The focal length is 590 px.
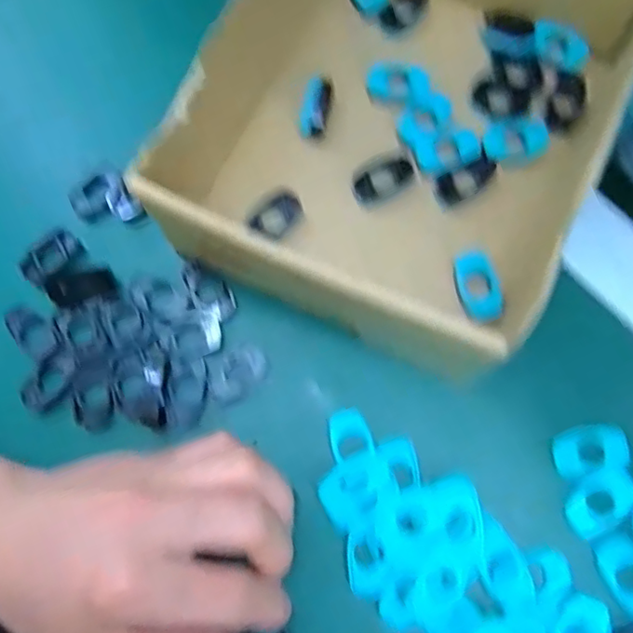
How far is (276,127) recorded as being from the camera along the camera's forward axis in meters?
0.35

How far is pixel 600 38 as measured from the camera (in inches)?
12.10

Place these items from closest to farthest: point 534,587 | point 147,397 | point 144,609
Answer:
1. point 144,609
2. point 534,587
3. point 147,397

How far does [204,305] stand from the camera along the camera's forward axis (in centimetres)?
28.9

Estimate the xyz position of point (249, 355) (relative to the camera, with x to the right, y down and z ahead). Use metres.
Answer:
(-0.033, 0.019, 0.284)

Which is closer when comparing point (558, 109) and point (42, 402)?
point (42, 402)

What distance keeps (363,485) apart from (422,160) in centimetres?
16.5

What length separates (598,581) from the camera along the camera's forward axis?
0.821 feet

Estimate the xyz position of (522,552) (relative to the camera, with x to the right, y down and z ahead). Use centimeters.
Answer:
(9.1, 10.4, 25.8)

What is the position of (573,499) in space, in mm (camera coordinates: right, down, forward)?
(115, 82, 261)

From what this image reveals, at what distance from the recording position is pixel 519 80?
1.039 feet

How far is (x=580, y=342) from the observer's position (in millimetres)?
280

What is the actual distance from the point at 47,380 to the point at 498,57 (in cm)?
28.7

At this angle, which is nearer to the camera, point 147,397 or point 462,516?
point 462,516

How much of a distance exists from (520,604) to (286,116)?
0.28m

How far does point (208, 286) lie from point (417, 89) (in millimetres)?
152

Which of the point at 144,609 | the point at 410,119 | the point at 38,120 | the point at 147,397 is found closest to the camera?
the point at 144,609

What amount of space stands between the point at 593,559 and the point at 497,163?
19.3 centimetres

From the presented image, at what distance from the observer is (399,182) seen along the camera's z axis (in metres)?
0.30

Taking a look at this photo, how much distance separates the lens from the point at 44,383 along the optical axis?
0.928ft

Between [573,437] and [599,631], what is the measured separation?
80 millimetres

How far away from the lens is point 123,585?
0.20 metres

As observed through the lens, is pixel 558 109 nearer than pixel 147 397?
No
